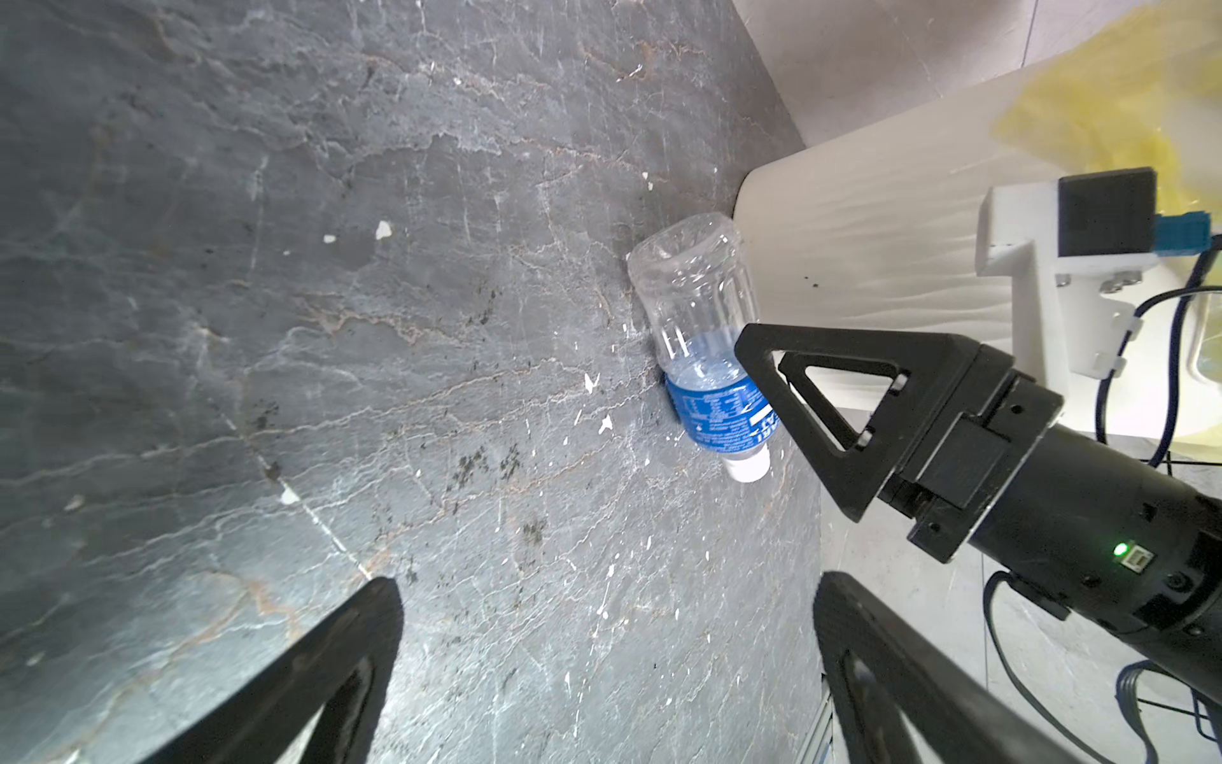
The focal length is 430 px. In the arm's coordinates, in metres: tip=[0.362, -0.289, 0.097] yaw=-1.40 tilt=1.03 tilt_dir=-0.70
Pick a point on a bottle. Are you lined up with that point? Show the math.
Bottle: at (694, 317)
Going straight down, the gripper lands at: (414, 544)
Gap right in the image: about 0.131 m
Gap up in the image: about 0.090 m
Image right, in the arm's axes = (cos(yaw), sin(yaw)) = (cos(-1.40), sin(-1.40)) = (0.170, -0.985)
Image up, in the arm's axes = (-sin(yaw), cos(yaw)) = (0.985, 0.170)
Move = gap right * image right + gap up * image up = 0.131 * (0.170, -0.985) + 0.090 * (0.985, 0.170) = (0.111, -0.114) m
Target = tip + move = (0.362, -0.289) + (0.111, -0.114) = (0.473, -0.403) m
Length of the move = sqrt(0.111^2 + (-0.114)^2) = 0.159 m
Lined up (within 0.02 m)? 0.159 >= 0.02, so no
